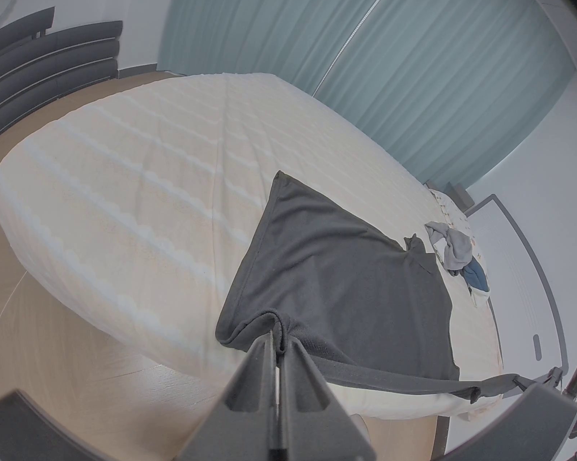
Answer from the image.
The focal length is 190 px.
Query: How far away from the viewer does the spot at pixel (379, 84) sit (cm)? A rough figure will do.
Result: 117 centimeters
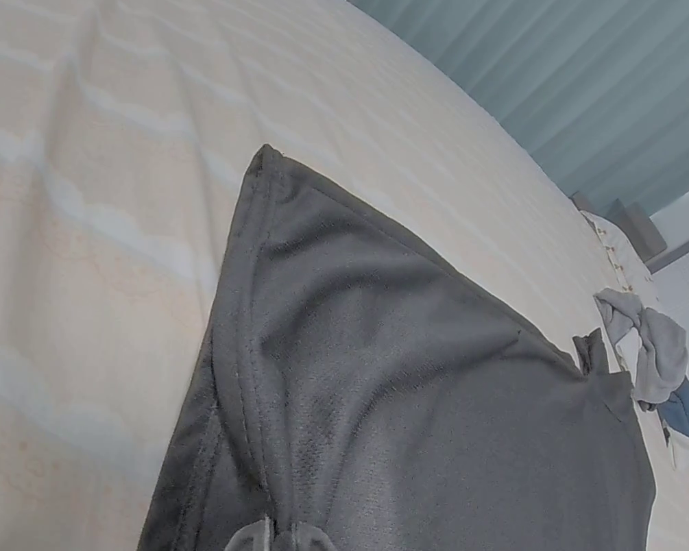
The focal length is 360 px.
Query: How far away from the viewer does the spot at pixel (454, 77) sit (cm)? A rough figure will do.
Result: 137 centimeters
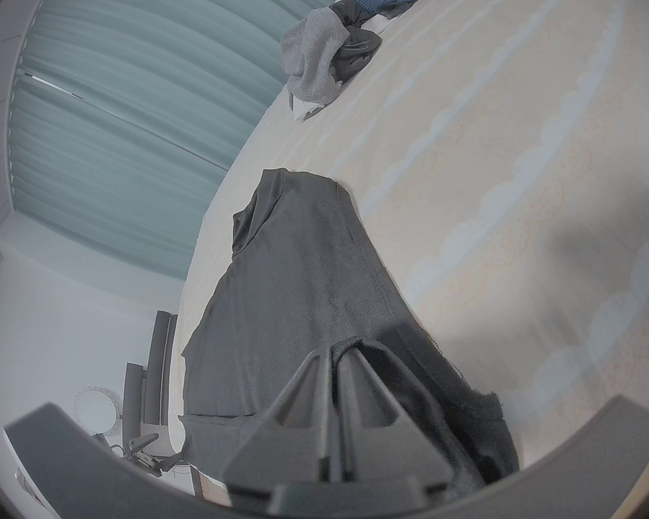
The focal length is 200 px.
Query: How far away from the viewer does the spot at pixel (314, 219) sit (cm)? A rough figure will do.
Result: 19 centimeters
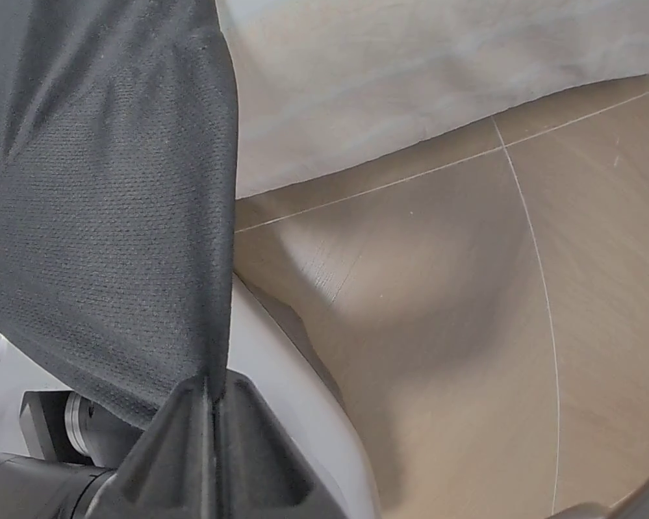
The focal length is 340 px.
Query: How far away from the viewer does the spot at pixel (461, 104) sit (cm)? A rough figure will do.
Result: 26 centimeters
